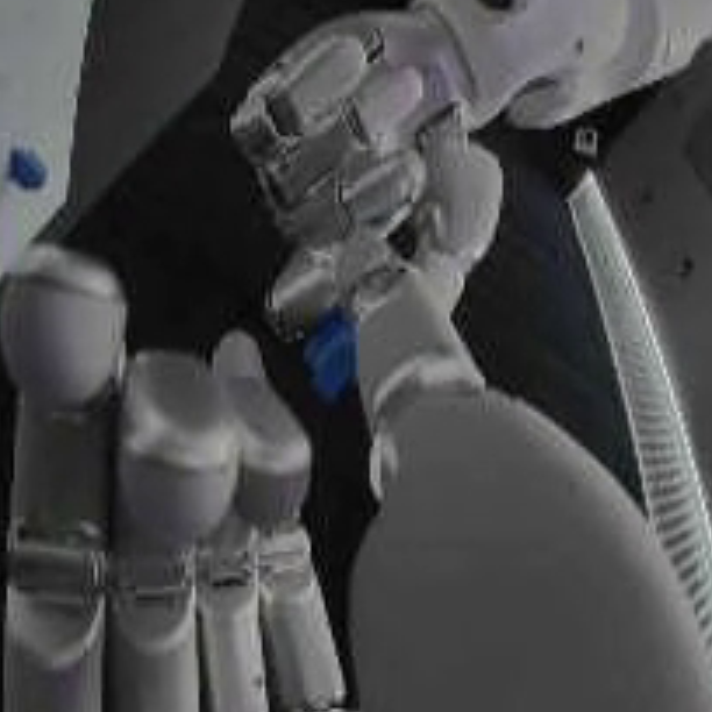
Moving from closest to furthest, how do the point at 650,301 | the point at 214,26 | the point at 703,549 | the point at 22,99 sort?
the point at 22,99 < the point at 214,26 < the point at 703,549 < the point at 650,301

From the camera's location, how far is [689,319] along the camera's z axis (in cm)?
180.2

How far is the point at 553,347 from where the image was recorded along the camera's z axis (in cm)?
181.5

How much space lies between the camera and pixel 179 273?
3.195 ft

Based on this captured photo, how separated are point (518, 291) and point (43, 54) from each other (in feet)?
5.99

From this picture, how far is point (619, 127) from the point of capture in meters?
2.69

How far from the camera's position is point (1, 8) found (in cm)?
17.6

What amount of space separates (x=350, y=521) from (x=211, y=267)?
54.4 centimetres

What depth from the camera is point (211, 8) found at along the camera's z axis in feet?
1.67

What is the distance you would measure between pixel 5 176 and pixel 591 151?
3.10m

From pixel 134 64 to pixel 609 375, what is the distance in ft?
7.18

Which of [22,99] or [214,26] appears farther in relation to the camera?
[214,26]

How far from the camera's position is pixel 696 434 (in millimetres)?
1590

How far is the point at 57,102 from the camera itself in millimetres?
281

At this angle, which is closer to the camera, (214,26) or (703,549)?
(214,26)

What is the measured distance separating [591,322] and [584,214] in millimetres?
848

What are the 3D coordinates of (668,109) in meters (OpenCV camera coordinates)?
(1.795, -1.204, 2.315)

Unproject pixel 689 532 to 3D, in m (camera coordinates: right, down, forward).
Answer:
(1.255, 0.482, 1.455)

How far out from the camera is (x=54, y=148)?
30.4 cm

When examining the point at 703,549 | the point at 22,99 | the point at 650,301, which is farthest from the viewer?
the point at 650,301

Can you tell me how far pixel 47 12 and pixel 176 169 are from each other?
0.96 metres

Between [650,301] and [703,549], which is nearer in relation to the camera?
[703,549]

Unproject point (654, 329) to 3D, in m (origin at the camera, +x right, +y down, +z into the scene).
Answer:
(1.394, -0.139, 1.974)
